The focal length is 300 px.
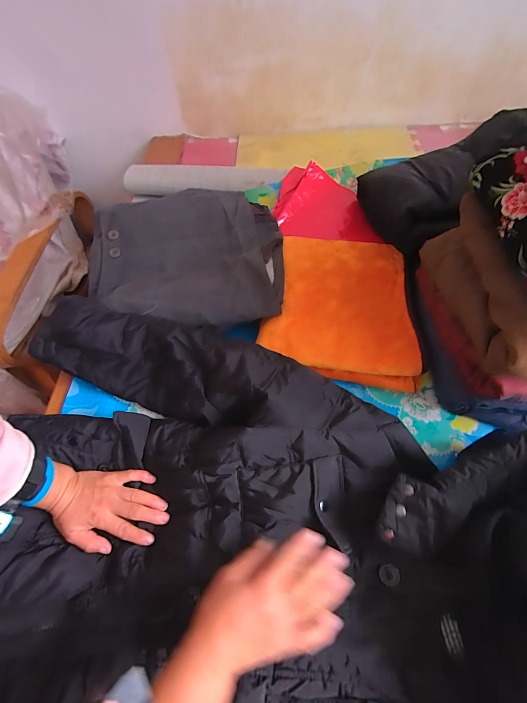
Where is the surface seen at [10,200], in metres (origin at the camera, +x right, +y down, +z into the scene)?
(-0.826, -0.492, 0.972)

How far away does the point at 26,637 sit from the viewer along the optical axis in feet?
1.170

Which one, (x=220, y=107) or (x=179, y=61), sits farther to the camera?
(x=220, y=107)

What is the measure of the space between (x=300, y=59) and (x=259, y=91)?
0.195 meters

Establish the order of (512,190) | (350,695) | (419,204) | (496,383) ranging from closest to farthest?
1. (350,695)
2. (512,190)
3. (496,383)
4. (419,204)

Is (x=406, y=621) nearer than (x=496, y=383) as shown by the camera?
Yes

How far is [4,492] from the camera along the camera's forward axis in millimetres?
349

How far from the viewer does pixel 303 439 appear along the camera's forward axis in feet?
1.391

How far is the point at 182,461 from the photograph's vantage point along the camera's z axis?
17.49 inches

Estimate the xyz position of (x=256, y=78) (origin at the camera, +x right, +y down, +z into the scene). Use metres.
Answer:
(-0.022, -0.862, 0.942)

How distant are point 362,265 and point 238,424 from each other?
41.4cm

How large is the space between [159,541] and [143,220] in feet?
2.113

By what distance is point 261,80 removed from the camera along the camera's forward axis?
37.43 inches

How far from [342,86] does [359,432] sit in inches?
38.76

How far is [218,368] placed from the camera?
461 millimetres

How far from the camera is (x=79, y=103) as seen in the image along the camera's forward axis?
0.984m

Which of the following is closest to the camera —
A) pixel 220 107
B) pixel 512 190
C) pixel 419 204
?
pixel 512 190

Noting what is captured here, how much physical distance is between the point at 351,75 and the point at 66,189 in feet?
3.099

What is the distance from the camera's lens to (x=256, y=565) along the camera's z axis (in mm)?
325

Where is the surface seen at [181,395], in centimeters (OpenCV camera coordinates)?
(-13.6, 7.3, 49.3)

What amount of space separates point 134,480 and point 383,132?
1.190m

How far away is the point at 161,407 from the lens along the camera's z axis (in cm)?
52.4

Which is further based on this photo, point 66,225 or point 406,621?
point 66,225
